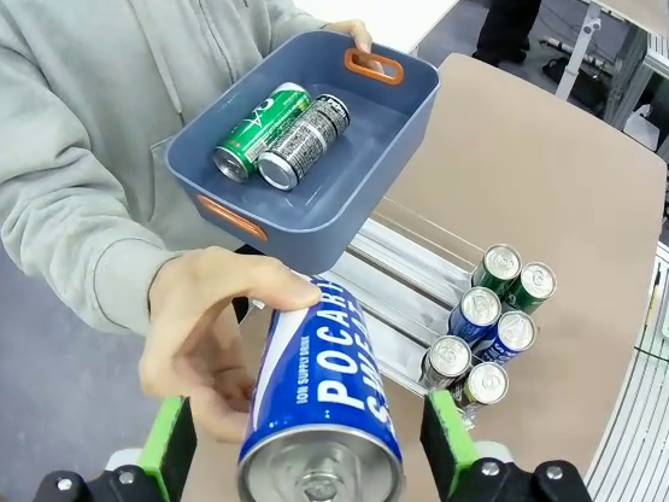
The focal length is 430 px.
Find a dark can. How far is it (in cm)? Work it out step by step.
Location: (287, 161)
Edges: (289, 126), (319, 156)
Apparent size = sqrt((319 - 289)^2 + (156 - 126)^2) = 42 px
True size: about 4.6 cm
Depth = focal length * true size / apparent size = 430 * 4.6 / 42 = 47.1 cm
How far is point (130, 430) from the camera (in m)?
1.45
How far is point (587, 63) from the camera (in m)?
2.21
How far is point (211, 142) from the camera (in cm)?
46.1
